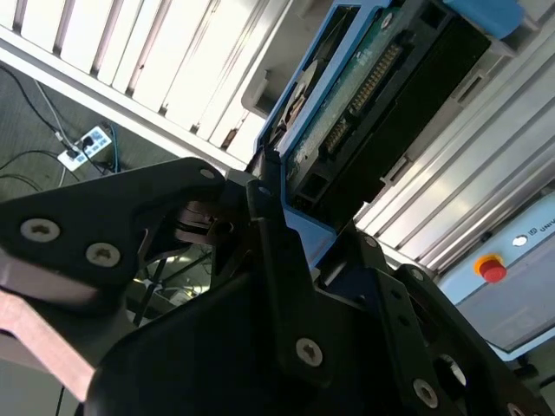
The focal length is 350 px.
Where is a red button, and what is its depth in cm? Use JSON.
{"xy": [492, 270], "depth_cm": 44.1}
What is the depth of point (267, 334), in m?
0.067
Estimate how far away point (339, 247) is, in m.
0.132
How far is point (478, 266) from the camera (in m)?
0.457
